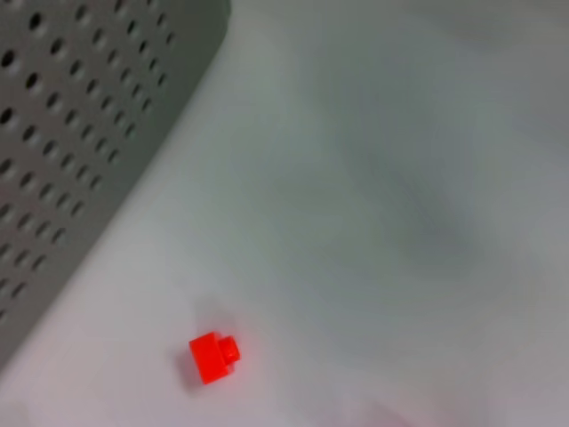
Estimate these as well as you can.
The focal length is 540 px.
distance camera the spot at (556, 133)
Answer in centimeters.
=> Roughly 21.3 centimeters from the viewpoint.
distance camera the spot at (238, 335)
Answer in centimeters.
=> Roughly 20.4 centimeters from the viewpoint.
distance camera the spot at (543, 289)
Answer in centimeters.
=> Roughly 20.1 centimeters from the viewpoint.
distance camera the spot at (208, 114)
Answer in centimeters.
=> Roughly 22.4 centimeters from the viewpoint.
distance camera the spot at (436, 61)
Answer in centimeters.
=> Roughly 22.2 centimeters from the viewpoint.
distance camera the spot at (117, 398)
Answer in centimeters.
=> Roughly 20.2 centimeters from the viewpoint.
